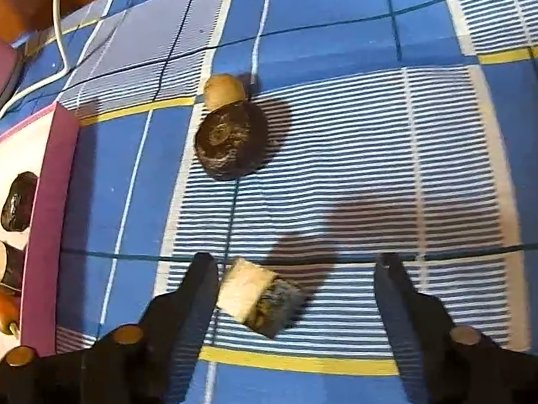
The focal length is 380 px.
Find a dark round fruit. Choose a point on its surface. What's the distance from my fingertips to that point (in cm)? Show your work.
Where the fingertips would meet: at (299, 264), depth ≈ 12.9 cm
Dark round fruit: at (229, 141), depth ≈ 19.3 cm
Ahead = object depth - fingertip depth = 19.3 - 12.9 = 6.4 cm
Right of the fingertips ≈ -3.5 cm
Down from the fingertips ≈ -4.5 cm
Distance = sqrt(ahead^2 + right^2 + down^2) = sqrt(6.4^2 + (-3.5)^2 + (-4.5)^2) = 8.6 cm
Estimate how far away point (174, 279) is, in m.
0.186
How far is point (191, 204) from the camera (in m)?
0.207
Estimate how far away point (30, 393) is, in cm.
5.1
